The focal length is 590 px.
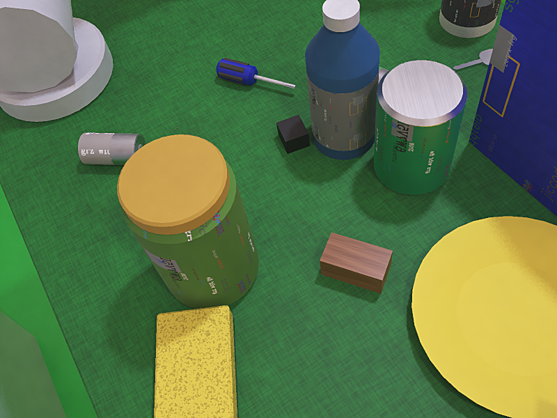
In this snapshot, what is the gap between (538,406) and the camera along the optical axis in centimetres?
43.9

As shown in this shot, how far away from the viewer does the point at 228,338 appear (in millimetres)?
482

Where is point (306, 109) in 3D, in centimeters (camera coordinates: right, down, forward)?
(3.0, -10.8, 63.8)

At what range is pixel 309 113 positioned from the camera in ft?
2.08

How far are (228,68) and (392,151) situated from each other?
0.760 feet

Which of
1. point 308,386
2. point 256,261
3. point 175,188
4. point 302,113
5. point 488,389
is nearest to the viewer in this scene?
point 175,188

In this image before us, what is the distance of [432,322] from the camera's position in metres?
0.48

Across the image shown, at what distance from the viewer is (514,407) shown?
17.28 inches

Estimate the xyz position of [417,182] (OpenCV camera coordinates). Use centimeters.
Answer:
(12.8, -2.4, 54.3)

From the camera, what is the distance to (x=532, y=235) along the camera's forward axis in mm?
514

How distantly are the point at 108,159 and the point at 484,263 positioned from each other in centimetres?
38.0

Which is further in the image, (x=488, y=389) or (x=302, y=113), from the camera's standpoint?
(x=302, y=113)

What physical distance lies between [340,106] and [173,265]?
208mm

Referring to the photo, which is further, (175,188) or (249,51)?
(249,51)

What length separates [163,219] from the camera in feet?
1.32

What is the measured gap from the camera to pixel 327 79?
1.656 ft

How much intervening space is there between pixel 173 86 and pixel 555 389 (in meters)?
0.49
